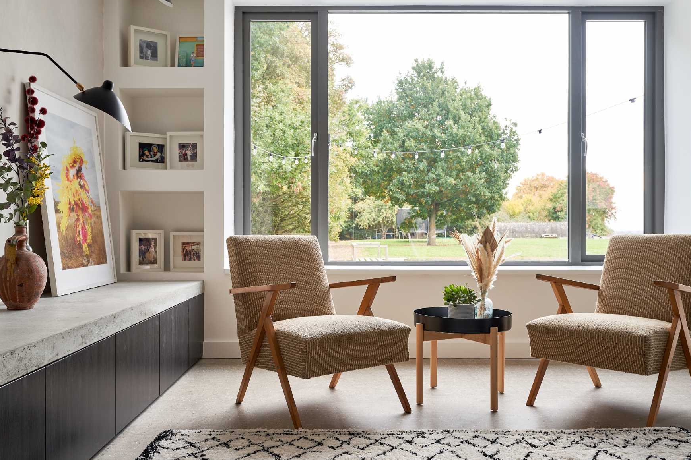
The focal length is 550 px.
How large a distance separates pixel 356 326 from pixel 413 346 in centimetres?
140

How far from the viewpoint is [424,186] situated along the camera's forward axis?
13.6ft

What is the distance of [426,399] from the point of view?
2.85 metres

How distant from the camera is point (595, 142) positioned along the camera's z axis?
416 centimetres

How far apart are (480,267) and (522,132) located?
1.74 metres

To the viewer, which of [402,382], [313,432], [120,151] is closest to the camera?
[313,432]

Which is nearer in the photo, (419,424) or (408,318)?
(419,424)

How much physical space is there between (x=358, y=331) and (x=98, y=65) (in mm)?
2620

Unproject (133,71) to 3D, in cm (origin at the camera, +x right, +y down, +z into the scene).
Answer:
(-146, -109, 380)

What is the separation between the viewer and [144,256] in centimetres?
388

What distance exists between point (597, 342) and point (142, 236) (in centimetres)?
296

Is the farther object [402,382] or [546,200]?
[546,200]

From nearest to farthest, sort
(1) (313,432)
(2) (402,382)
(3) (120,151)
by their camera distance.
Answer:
(1) (313,432) < (2) (402,382) < (3) (120,151)

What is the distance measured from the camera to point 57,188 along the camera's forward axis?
2.95m

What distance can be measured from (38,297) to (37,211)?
670 millimetres

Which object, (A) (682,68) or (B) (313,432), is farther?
(A) (682,68)

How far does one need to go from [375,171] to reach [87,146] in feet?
6.43

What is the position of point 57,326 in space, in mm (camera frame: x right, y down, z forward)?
(-1032, 346, 1997)

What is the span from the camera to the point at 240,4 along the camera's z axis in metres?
4.09

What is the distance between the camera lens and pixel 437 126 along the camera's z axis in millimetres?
4150

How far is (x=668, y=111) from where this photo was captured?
4051 mm

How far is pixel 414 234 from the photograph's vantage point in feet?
13.7

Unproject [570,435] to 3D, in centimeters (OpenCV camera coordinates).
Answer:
(94, 86, 229)
